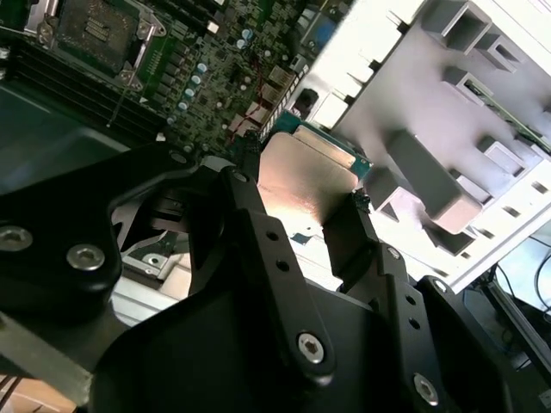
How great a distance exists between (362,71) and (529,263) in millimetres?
1487

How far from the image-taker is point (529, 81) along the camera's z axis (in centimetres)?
33.1

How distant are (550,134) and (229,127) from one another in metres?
0.338

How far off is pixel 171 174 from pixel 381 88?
11.57 inches

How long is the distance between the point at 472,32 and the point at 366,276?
0.271 meters

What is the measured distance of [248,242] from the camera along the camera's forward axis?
8.2cm

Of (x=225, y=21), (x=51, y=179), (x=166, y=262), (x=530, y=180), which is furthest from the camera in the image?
(x=530, y=180)

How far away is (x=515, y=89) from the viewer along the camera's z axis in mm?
335

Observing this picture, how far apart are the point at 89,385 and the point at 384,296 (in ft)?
0.235

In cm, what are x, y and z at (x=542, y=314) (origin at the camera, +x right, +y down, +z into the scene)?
(128.7, 52.5, 161.6)

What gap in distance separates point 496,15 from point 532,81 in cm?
7.8

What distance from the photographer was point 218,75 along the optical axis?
31.4cm

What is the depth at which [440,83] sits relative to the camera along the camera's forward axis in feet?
1.092

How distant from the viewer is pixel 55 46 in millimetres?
298

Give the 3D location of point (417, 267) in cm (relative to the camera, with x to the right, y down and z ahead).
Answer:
(19.7, 8.6, 46.8)

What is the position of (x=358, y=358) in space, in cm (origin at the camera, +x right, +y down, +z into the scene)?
(1.8, 3.3, 7.3)

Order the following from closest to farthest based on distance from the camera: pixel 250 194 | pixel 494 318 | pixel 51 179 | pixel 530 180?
pixel 51 179
pixel 250 194
pixel 530 180
pixel 494 318

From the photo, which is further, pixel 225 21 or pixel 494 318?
pixel 494 318

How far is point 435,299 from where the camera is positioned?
105mm

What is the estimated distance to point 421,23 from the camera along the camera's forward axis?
12.06 inches

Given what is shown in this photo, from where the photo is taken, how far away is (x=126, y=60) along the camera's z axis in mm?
305

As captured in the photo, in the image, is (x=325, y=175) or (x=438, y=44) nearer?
(x=325, y=175)

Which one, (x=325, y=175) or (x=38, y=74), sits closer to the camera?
(x=325, y=175)
